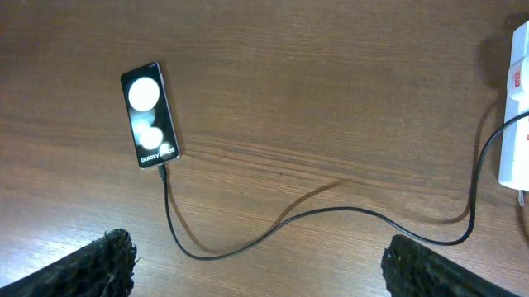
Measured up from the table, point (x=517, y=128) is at 27 mm.
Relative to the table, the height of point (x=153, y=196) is 0 mm.
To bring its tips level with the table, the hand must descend 286 mm.
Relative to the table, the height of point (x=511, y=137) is 21 mm.
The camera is 383 mm above the table.
